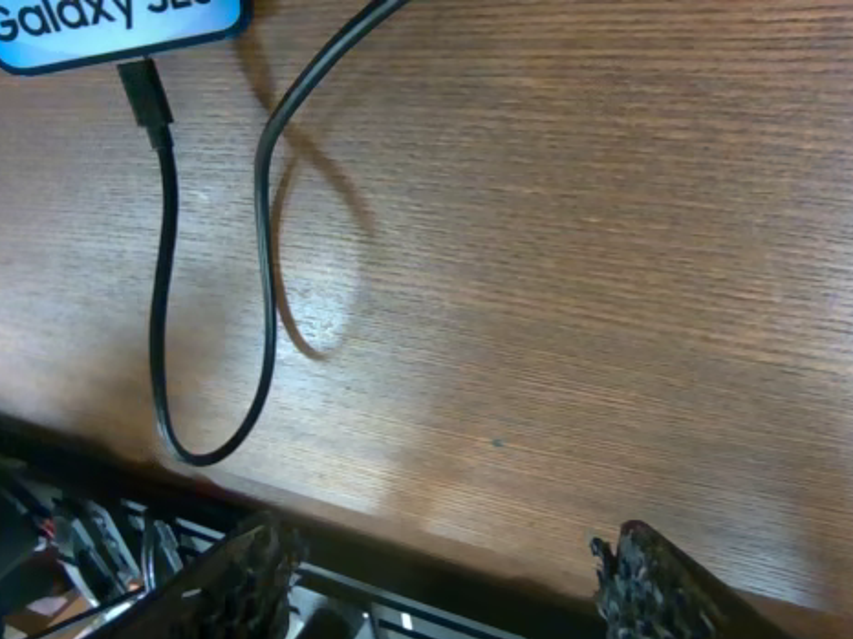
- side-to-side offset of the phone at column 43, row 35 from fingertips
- 0.11 m left.
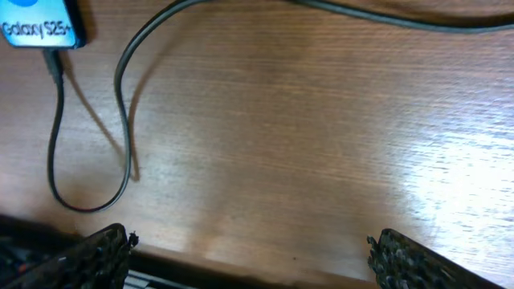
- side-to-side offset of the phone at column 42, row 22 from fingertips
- 0.15 m left.
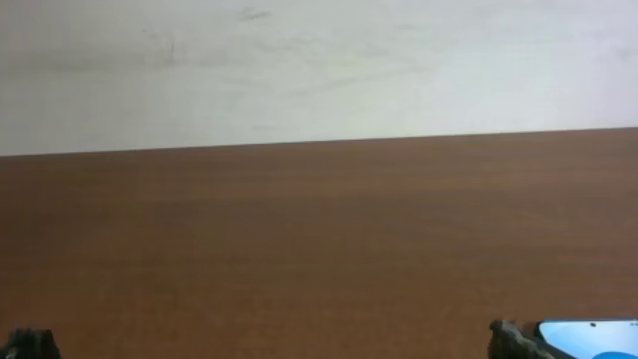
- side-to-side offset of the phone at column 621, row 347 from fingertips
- 0.22 m right.
